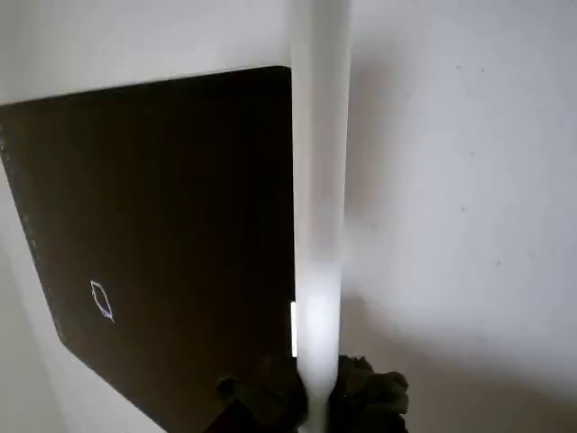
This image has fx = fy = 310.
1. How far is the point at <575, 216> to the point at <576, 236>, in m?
0.007 m
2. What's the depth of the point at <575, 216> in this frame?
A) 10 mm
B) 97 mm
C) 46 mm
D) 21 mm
B
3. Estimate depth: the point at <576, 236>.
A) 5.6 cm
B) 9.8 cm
B
